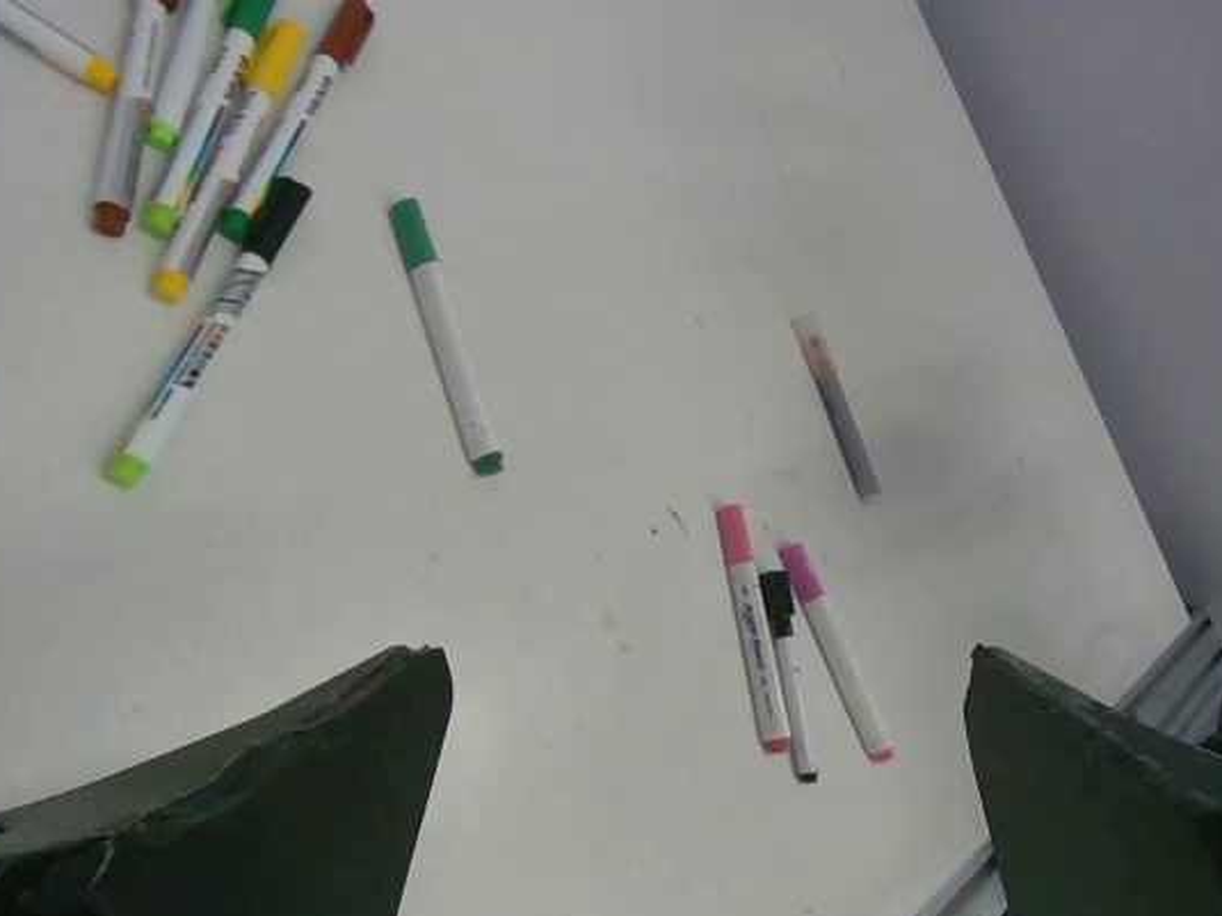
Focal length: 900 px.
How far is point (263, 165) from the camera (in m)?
0.338
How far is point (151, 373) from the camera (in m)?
0.302
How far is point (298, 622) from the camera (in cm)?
31.1
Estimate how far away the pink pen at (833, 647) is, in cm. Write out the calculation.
Real span: about 12.2 cm
Endpoints: (788, 544), (883, 759)
Apparent span = sqrt((883 - 788)^2 + (759 - 544)^2) = 235 px
Depth = focal length * real span / apparent span = 900 * 12.2 / 235 = 46.7 cm
